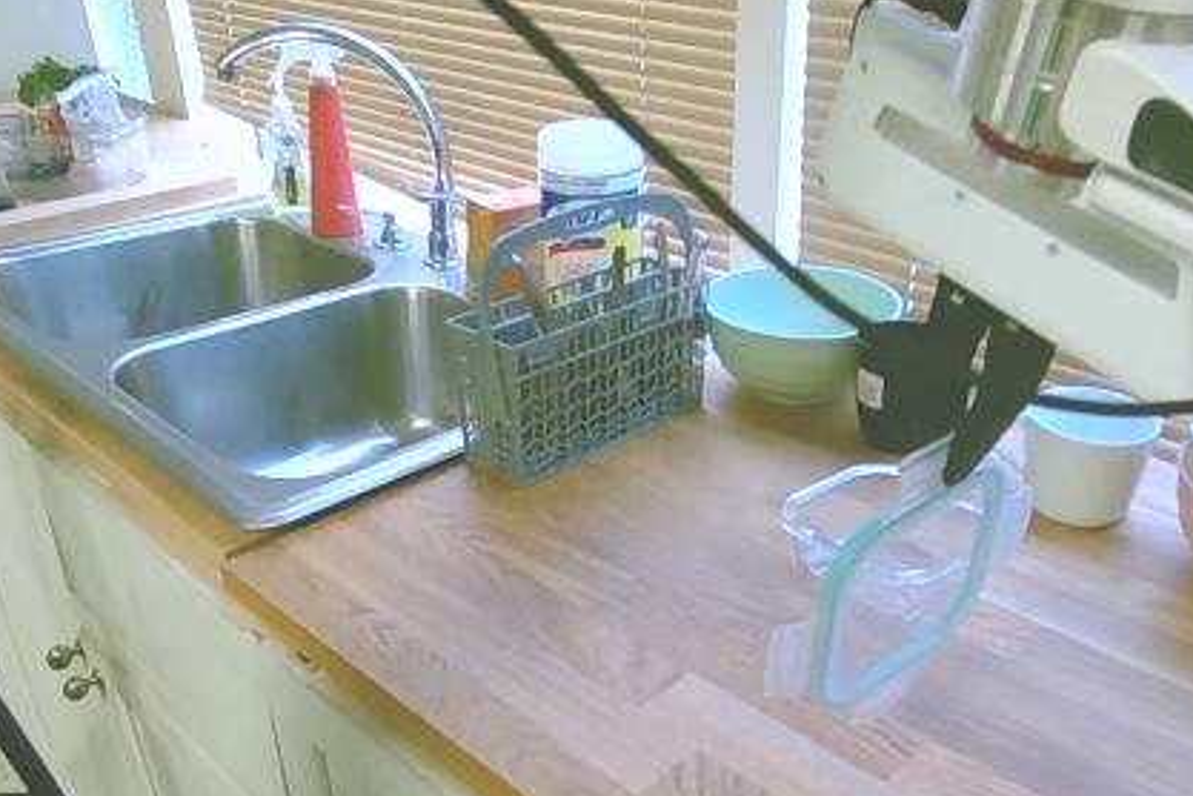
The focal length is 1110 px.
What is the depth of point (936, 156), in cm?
43.1
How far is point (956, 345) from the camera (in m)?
0.46
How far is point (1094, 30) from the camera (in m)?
0.34
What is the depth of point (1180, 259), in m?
0.37
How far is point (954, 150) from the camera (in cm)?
42.4
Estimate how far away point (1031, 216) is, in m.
0.40
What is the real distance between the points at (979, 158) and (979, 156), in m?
0.001
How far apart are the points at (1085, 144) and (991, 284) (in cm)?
8.2
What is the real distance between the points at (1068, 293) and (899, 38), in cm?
11.9
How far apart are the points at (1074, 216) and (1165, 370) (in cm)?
6.3
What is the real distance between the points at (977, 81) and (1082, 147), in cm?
4.4
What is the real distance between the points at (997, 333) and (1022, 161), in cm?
8.0
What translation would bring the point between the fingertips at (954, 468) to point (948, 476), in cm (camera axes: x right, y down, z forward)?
-0.5, 0.4, -1.1
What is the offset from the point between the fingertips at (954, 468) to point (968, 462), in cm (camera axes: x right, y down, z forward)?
0.1, -0.2, -1.9
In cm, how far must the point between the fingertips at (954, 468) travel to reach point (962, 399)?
4.3
